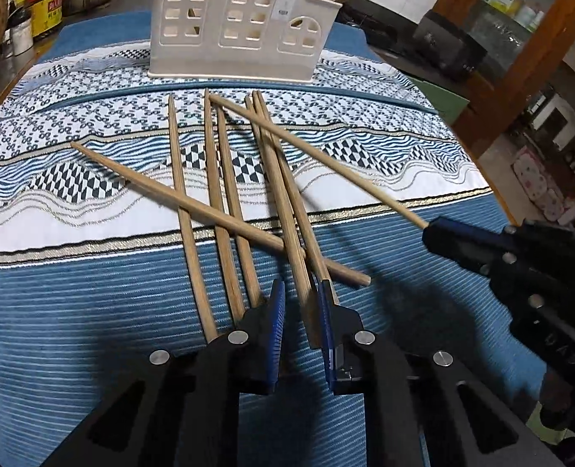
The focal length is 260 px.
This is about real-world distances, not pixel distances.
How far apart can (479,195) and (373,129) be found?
0.180 m

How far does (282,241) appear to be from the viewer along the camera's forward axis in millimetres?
155

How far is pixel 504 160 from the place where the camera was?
2.515 metres

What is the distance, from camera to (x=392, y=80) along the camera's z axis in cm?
36.5

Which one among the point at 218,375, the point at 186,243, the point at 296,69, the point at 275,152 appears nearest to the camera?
the point at 218,375

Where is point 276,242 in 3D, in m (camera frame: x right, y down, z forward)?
(-0.007, 0.006, 0.153)

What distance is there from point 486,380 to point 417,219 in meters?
0.170

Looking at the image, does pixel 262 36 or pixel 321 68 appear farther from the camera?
pixel 321 68

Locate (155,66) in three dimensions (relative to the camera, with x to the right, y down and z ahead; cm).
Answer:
(-14.1, -17.1, 20.2)

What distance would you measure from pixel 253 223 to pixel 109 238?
96 mm

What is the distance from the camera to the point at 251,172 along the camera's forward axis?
186 millimetres

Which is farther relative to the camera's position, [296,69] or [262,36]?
[296,69]

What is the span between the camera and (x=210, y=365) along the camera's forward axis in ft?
0.222

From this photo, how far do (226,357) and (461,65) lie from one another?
48.61 inches

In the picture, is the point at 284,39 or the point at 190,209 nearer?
the point at 190,209

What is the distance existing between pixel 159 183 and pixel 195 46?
0.158 m

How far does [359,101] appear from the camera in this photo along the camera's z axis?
0.289 meters

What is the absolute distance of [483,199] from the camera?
0.279m

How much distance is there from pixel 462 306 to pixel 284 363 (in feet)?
0.534

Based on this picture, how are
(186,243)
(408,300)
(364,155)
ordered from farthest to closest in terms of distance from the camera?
(364,155)
(408,300)
(186,243)

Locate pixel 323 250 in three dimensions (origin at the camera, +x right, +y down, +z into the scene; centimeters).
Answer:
(2.4, 1.1, 17.1)

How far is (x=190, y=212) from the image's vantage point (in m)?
0.156

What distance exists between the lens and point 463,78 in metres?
0.791
